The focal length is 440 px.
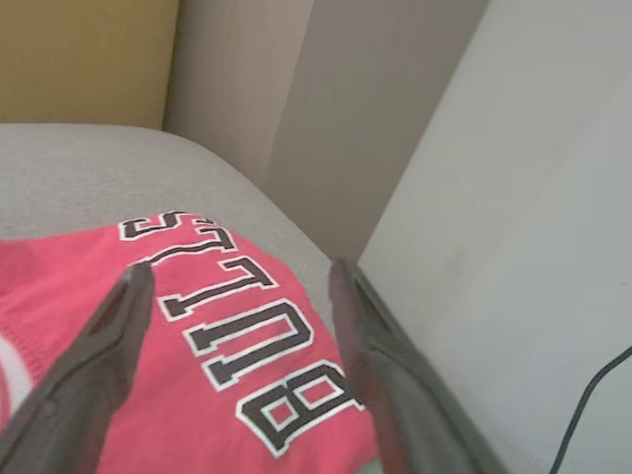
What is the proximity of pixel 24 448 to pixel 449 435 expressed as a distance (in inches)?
2.44

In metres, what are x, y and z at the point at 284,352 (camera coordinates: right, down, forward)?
(-0.013, 0.048, 0.182)

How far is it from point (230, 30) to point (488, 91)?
300 mm

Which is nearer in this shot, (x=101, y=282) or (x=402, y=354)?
(x=402, y=354)

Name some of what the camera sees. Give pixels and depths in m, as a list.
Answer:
- pale wall (601, 151): 0.482 m

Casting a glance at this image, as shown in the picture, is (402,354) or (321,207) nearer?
(402,354)

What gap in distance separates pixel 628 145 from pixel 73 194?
494 millimetres

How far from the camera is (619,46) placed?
0.458 m

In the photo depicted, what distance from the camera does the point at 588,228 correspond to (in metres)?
0.500

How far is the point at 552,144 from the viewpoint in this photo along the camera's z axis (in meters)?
0.510

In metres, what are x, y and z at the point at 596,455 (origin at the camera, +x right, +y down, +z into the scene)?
(0.301, 0.238, 0.526)

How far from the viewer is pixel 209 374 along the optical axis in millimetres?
159

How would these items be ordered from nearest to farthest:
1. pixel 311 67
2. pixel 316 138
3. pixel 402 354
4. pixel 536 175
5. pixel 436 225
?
pixel 402 354
pixel 311 67
pixel 316 138
pixel 536 175
pixel 436 225

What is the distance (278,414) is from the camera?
16.5 cm

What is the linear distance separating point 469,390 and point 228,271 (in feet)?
1.720

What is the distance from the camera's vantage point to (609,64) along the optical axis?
0.465 meters

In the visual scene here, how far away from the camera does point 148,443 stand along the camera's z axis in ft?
0.436

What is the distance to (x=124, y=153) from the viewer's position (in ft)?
1.094
